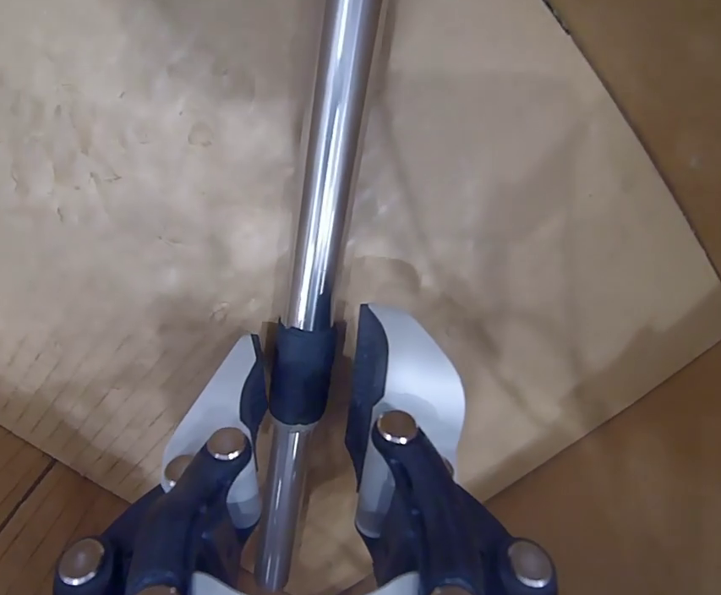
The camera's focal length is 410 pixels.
**Question:** How much distance separates the camera from the shiny metal rod @ <342, 125>? Tell me briefly.
**Answer:** 10.7 centimetres.

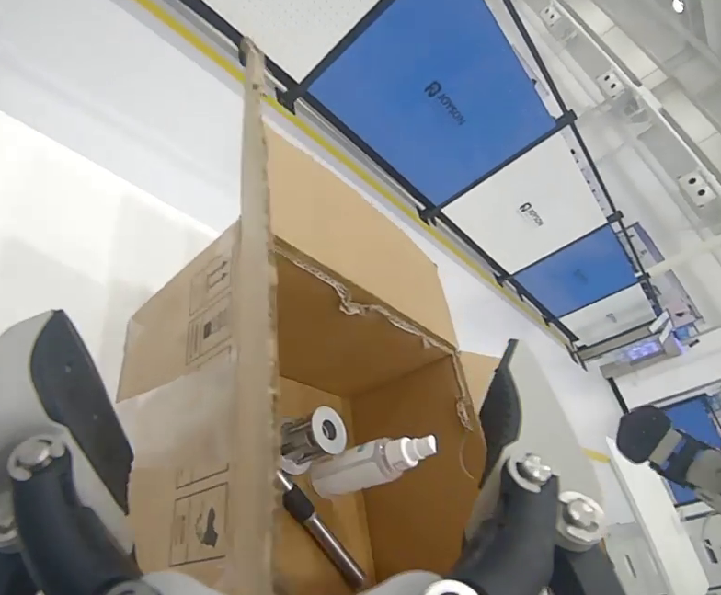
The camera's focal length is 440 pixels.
**Question:** How much distance separates the camera from the roll @ <323, 431>? Tell me briefly.
**Answer:** 40.4 centimetres.

